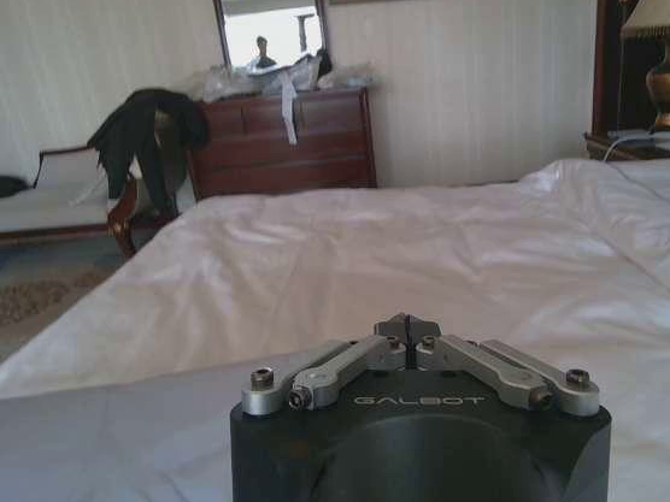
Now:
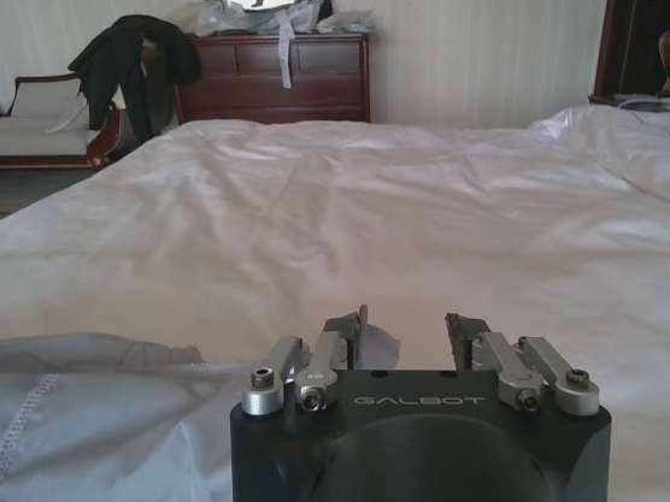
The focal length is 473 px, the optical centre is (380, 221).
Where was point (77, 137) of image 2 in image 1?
[99, 207]
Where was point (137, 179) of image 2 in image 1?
[156, 276]
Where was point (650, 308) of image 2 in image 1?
[615, 407]
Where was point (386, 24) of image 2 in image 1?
[383, 75]
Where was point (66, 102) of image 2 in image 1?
[86, 171]
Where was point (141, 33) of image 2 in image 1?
[154, 105]
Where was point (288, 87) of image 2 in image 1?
[294, 143]
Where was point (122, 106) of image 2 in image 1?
[138, 175]
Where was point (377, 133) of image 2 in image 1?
[376, 201]
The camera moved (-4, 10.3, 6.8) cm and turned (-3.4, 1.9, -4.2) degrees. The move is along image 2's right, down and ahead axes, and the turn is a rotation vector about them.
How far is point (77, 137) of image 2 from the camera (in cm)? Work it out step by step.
In image 1: (99, 207)
Lens distortion: small
Without the rotation = (99, 207) rotated by (3.4, -1.9, 4.2) degrees = (79, 157)
Parallax in y = 157 - 137 = 20 px
Pixels from centre = 157 - 221 = -64 px
Depth = (focal length * move down - pixels from centre * move ahead) / parallax = (473 * 10.3 - (-64) * 6.8) / 20 = (4871.9 - (-435.2)) / 20 = 5307.1 / 20 = 265.4 cm
